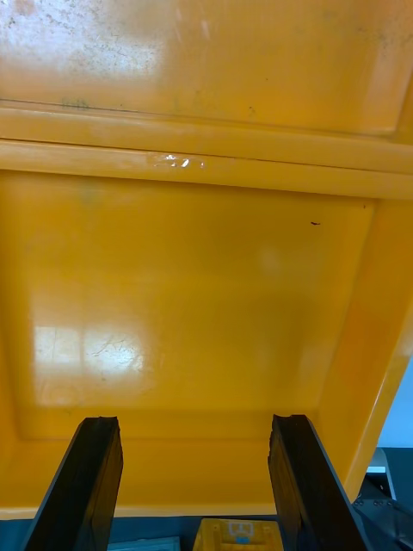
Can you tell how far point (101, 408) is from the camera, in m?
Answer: 0.33 m
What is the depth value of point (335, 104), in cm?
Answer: 23 cm
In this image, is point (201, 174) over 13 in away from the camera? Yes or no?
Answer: No
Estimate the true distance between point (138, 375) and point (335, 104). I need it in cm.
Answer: 27 cm
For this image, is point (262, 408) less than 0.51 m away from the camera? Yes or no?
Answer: Yes
